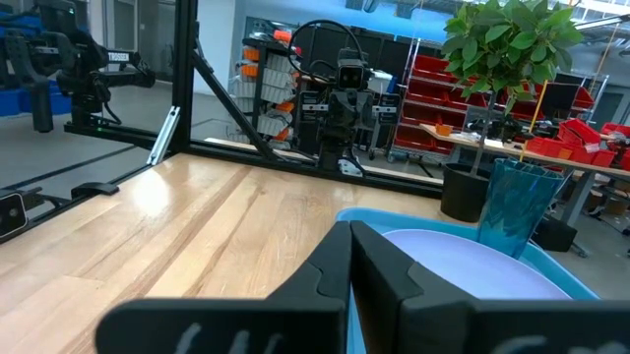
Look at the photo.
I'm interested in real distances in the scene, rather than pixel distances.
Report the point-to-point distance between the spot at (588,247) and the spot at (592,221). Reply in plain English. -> The distance of the spot at (588,247) from the spot at (592,221) is about 0.85 m.
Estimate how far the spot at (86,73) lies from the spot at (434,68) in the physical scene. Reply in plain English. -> The distance from the spot at (434,68) to the spot at (86,73) is 3.45 m.
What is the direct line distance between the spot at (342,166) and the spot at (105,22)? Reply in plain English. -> The spot at (342,166) and the spot at (105,22) are 5.17 m apart.
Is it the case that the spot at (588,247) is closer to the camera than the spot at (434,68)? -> yes
